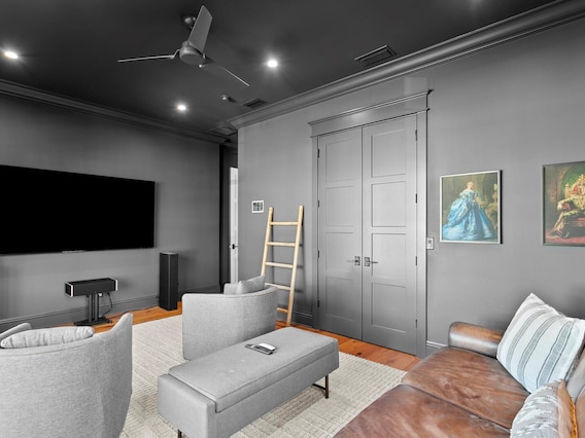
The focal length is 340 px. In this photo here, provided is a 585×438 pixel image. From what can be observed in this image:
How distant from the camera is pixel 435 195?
10.7ft

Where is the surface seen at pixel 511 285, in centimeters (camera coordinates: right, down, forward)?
(186, 56, 281)

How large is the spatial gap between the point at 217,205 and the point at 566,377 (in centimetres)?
560

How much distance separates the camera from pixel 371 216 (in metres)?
3.78

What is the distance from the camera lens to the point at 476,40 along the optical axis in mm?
2921

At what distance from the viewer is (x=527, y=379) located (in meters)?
1.68

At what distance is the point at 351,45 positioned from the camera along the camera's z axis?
3.13m

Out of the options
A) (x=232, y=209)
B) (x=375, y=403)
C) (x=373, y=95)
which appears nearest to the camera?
(x=375, y=403)

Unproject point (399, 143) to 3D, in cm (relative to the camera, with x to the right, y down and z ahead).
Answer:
(113, -80, 354)

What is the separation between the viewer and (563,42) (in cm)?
260

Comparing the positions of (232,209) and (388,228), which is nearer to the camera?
(388,228)

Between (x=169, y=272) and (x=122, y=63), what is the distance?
9.97 ft

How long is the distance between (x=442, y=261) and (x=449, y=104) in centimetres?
151

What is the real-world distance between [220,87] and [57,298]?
348cm

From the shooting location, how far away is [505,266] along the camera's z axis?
2.85 meters

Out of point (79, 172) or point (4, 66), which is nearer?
point (4, 66)

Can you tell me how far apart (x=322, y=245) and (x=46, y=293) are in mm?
3624

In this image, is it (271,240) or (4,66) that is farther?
(271,240)

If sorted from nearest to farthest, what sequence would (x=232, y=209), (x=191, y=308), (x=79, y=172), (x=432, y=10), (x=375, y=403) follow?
1. (x=375, y=403)
2. (x=432, y=10)
3. (x=191, y=308)
4. (x=79, y=172)
5. (x=232, y=209)

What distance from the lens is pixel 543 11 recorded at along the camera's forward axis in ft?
8.40

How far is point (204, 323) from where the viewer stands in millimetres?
3049

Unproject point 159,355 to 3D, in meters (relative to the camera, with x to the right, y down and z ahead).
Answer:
(-1.36, 1.39, 3.45)

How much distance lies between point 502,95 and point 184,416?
3.38m
